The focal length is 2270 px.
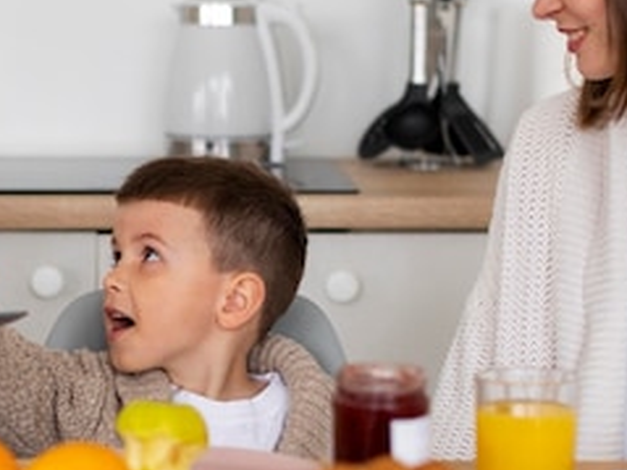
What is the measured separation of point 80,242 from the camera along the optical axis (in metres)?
3.16

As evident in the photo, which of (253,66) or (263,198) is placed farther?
(253,66)

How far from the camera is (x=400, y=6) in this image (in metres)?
3.71

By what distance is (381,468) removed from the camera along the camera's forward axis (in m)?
1.42

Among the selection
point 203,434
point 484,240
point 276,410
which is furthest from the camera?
point 484,240

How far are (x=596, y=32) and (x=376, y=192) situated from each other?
0.85 metres

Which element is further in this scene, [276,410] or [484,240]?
[484,240]

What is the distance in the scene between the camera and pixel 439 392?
2540 mm

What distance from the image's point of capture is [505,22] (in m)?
3.71

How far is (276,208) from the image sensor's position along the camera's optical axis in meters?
2.39

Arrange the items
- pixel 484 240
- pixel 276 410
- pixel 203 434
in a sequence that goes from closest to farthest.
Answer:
pixel 203 434
pixel 276 410
pixel 484 240

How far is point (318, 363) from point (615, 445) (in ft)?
1.04

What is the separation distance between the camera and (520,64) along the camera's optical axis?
370cm

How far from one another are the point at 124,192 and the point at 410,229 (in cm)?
86

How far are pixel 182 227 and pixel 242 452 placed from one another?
0.54 m

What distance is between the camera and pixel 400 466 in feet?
4.70

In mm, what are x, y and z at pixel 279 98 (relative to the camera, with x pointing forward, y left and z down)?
(3478, 52, -209)

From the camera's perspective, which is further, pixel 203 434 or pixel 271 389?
pixel 271 389

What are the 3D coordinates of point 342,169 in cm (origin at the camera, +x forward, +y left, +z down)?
(353, -4, -10)

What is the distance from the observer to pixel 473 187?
10.8 feet

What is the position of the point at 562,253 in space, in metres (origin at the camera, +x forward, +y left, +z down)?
(2.48, -0.27, 0.02)

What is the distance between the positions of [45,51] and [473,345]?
1.37 meters

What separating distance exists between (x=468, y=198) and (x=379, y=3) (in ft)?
2.11
